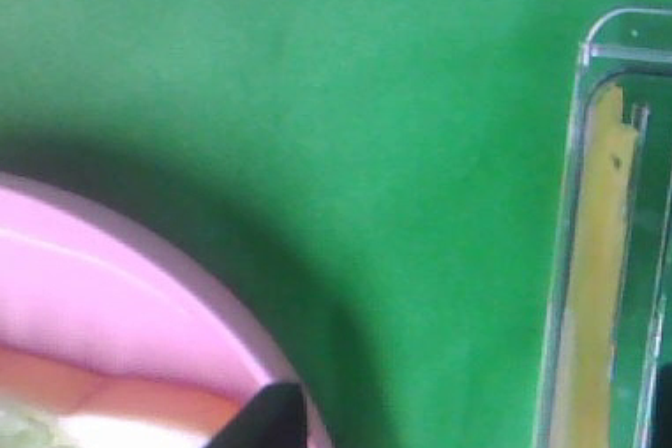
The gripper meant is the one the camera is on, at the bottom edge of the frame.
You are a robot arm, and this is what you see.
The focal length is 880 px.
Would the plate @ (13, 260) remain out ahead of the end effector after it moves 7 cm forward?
Yep
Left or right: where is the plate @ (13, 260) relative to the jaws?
left
